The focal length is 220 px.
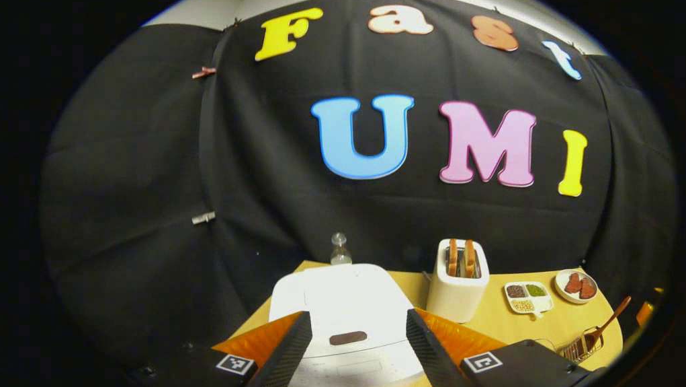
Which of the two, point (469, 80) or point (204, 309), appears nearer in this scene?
point (469, 80)

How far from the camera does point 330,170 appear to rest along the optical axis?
693 millimetres

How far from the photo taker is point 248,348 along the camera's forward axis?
0.075 metres

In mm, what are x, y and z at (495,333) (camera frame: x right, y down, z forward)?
(368, 368, 308)

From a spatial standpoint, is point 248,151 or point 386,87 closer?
point 386,87

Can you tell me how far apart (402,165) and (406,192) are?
0.315 ft

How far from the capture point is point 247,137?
0.720 metres

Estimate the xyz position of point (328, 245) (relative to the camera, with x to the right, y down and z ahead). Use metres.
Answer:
(-0.051, 0.210, 0.739)

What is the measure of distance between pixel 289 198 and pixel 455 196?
0.554 m

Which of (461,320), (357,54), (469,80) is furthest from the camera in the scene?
(357,54)

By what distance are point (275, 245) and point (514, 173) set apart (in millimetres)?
912

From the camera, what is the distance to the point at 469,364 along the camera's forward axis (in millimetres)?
49

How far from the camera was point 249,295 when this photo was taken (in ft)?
2.650

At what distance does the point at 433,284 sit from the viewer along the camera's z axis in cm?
44.5

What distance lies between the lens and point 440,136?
1.940ft

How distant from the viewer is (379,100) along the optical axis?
61.5cm

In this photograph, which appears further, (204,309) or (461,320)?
(204,309)

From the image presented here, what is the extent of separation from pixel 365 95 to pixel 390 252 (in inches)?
23.35

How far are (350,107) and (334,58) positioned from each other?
0.234m

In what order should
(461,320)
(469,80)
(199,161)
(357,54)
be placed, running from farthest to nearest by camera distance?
(199,161), (357,54), (469,80), (461,320)

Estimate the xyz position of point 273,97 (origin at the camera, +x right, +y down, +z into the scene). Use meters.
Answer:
(-0.254, -0.404, 0.693)

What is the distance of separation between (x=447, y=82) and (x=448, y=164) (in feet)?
1.024

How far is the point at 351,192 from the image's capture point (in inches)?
27.15
